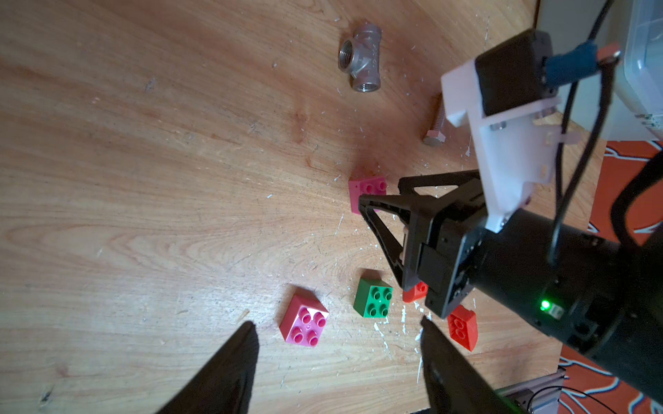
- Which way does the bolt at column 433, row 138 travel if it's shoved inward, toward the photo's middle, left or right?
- Left
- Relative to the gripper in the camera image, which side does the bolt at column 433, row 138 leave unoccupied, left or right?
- Left
